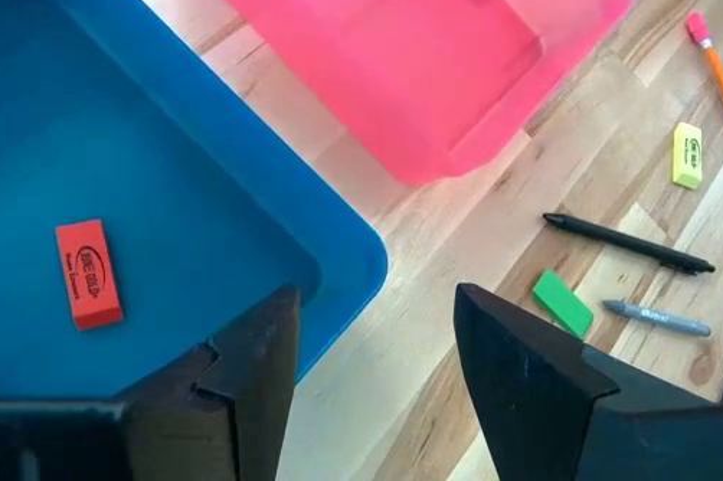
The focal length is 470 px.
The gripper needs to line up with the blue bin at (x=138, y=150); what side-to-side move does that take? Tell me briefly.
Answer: Close to 4.7 in left.
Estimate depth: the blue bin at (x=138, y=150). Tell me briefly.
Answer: It's roughly 9.7 in from the lens.
